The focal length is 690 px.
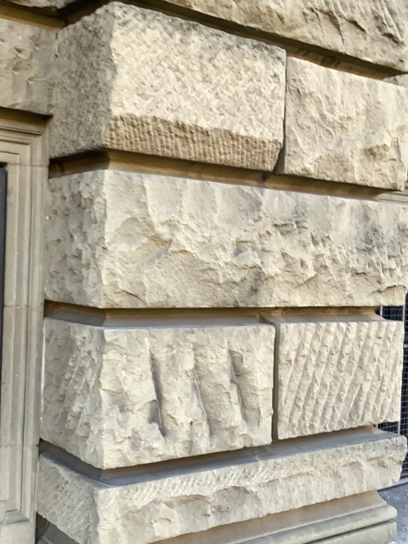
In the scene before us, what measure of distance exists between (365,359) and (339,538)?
75cm

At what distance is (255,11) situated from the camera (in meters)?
2.53

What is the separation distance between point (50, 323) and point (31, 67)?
90 cm

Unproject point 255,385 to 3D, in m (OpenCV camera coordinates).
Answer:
(0.19, 0.42, 2.57)

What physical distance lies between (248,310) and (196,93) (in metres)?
0.79

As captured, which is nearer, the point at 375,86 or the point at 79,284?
the point at 79,284

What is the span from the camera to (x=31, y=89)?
94.3 inches

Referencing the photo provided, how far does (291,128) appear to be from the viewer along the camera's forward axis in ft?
8.66

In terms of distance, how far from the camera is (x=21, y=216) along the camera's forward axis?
2.48m

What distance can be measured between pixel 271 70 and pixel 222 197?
52 centimetres

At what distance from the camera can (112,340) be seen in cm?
220

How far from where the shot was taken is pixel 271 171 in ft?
8.60

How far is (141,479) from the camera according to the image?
2284 mm

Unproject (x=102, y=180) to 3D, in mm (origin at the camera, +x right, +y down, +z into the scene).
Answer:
(-327, -293, 2219)

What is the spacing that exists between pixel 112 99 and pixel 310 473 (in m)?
1.61

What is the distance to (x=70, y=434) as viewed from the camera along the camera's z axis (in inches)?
90.3

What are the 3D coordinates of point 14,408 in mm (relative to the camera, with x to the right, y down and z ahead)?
(-697, 503, 2516)

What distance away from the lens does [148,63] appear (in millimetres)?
2202

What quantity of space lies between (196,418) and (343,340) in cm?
81
